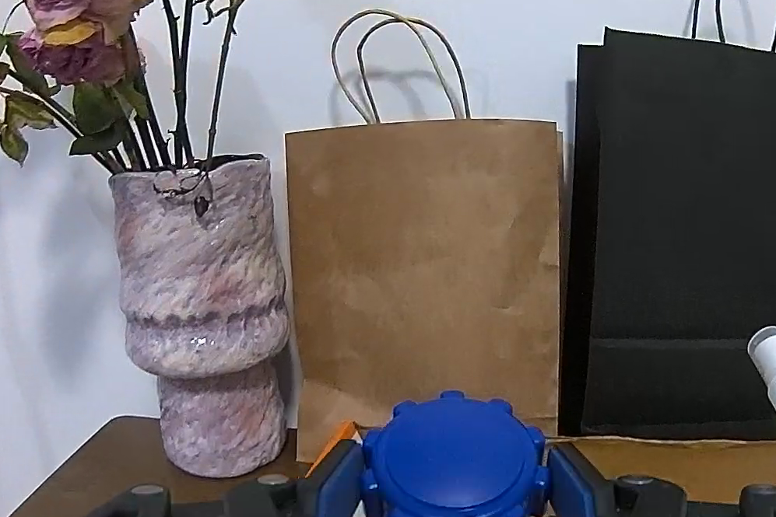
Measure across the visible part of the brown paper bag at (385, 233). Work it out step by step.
Physical size ~ 20.4 cm
Opposite edges: (289, 237), (558, 227)
Size in the image = sqrt((558 - 289)**2 + (237 - 227)**2) = 269 px
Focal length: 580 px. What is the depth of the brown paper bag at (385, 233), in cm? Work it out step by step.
Distance = focal length * physical size / size in the image = 580 * 20.4 / 269 = 44.0 cm
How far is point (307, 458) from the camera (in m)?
0.451
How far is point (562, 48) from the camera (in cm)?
42.0
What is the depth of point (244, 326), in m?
0.392
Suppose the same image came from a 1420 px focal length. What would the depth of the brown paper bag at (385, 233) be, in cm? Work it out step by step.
Distance = focal length * physical size / size in the image = 1420 * 20.4 / 269 = 107.7 cm
